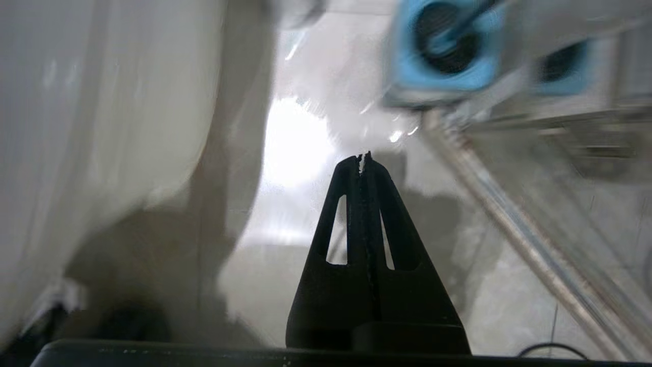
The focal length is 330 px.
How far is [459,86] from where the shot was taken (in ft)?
1.106

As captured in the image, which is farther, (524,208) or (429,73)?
(524,208)

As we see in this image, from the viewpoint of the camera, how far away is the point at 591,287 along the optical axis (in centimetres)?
50.3

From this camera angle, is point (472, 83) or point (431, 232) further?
point (431, 232)

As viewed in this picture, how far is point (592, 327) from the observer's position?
0.528 m

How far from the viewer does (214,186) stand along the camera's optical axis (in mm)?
516

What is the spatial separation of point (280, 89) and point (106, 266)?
1.339 feet

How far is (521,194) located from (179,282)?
21.90 inches

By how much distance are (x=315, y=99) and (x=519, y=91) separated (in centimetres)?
28.4

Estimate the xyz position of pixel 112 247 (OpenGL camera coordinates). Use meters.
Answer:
(-0.355, -0.108, -0.532)

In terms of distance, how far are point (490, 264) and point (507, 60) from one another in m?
0.343

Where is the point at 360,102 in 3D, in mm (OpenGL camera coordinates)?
(50, 122, -501)

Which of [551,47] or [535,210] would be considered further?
[535,210]

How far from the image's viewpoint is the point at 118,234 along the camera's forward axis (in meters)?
0.531

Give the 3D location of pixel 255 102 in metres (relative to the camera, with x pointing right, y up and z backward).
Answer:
(-0.111, 0.122, -0.503)

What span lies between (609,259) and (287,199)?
514 millimetres

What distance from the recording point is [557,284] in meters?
0.507

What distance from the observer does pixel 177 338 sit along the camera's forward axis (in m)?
0.529

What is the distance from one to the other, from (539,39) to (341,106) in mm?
275

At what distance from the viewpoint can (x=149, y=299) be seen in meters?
0.533

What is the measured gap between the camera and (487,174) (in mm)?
472
